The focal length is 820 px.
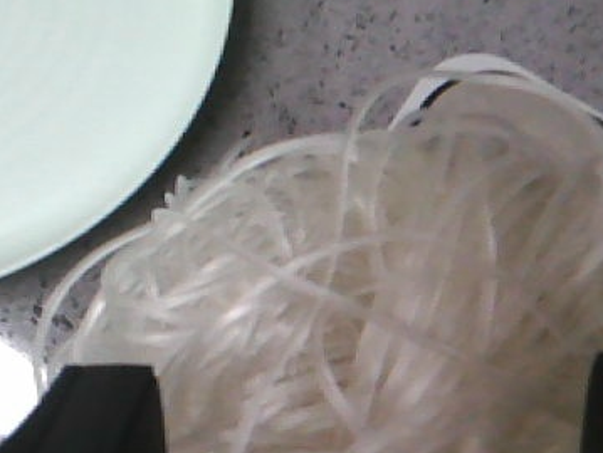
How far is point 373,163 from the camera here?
0.539 ft

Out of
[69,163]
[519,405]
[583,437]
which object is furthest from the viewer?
[69,163]

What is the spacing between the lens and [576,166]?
0.531ft

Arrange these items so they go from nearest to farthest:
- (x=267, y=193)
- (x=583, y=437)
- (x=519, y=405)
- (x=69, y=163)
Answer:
(x=583, y=437)
(x=519, y=405)
(x=267, y=193)
(x=69, y=163)

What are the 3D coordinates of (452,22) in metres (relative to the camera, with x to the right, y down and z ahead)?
(0.045, -0.061, 0.245)

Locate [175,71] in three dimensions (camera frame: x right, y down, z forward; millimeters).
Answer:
(-36, -44, 237)

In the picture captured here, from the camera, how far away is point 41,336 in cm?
23.1

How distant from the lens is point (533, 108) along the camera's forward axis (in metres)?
0.21

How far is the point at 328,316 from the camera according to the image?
0.15m

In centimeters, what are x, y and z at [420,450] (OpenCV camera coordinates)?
(2.0, 3.7, 13.9)

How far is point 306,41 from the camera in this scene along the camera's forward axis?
0.802 ft

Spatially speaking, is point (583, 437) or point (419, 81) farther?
point (419, 81)

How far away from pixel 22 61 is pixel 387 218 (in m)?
0.14

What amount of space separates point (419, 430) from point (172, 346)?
0.05 metres

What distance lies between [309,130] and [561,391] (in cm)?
12.1

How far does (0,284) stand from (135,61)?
2.86 inches

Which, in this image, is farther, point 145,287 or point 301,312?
point 145,287

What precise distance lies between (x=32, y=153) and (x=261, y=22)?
0.247ft

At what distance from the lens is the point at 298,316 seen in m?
0.15

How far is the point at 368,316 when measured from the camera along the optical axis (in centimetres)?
14.3

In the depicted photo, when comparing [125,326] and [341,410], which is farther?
[125,326]

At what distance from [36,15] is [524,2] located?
0.14 meters

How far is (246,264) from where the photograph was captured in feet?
0.52
